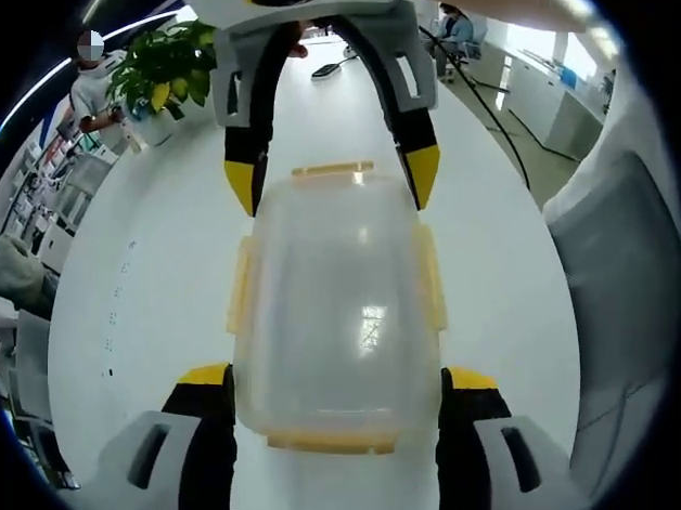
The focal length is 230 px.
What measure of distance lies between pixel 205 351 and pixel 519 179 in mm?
427

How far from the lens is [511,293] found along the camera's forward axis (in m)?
0.167

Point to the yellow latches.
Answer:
(241, 285)

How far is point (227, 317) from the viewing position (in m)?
0.190

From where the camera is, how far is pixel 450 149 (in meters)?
0.264

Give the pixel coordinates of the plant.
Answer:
(169, 63)

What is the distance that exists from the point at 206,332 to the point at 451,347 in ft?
0.720

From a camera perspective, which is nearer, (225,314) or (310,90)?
(225,314)

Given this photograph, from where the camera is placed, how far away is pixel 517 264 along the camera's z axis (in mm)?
179

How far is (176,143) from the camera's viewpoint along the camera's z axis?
16.42 inches

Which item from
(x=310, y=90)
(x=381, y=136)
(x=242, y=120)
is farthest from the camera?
(x=310, y=90)

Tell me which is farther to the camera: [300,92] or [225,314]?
[300,92]

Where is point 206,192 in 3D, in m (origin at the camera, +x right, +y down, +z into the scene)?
(-0.193, -0.092, 0.283)

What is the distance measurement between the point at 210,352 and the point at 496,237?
0.989 feet

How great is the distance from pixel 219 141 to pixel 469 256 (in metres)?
0.446

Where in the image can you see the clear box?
[337, 309]

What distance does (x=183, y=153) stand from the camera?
14.65 inches

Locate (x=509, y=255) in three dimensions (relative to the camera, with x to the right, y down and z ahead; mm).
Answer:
(169, -1, 185)

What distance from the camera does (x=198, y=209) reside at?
0.268 m

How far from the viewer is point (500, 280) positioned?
17.5 cm
